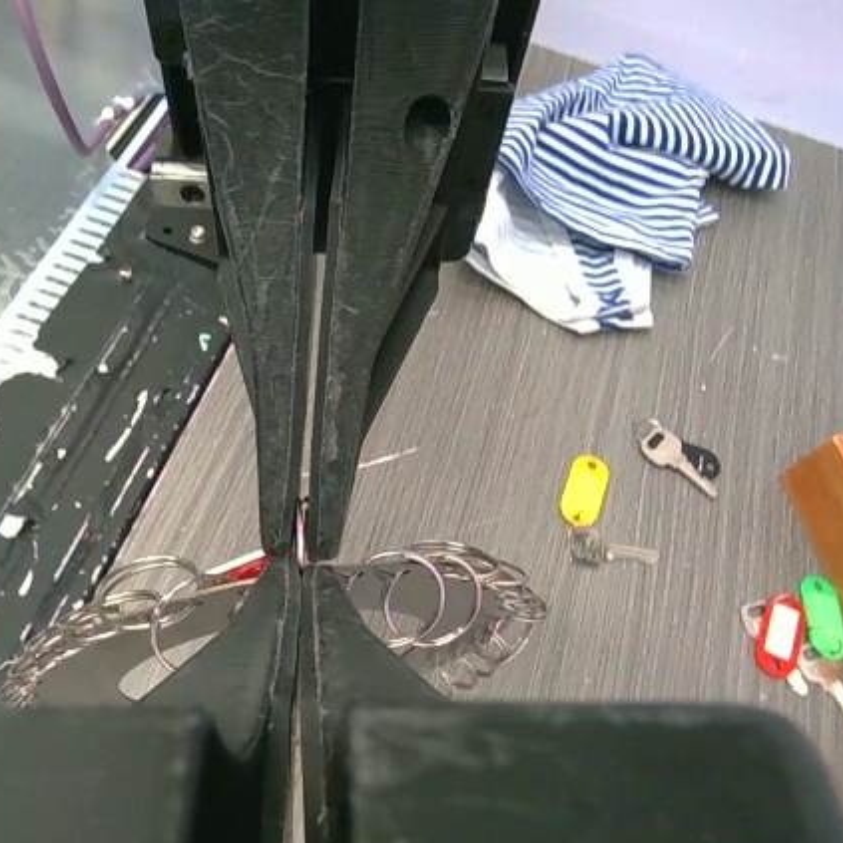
Input: In the camera image, if the gripper moves a little to the right, is it moving toward or away from the yellow tag located at (586, 483)?
Output: toward
Input: Scanning upward from the bottom edge of the image, which of the yellow tag located at (586, 483) or the red-tagged key located at (782, 636) do you hit first?
Output: the red-tagged key
Input: If you push the yellow tag located at (586, 483) sideways from its left side, as seen from the camera, does it move toward the gripper or away from the gripper?
Output: away from the gripper
Input: If a crop mistakenly cut the red-tagged key located at (782, 636) out of the photo, which half was kept, right or left?
Output: left
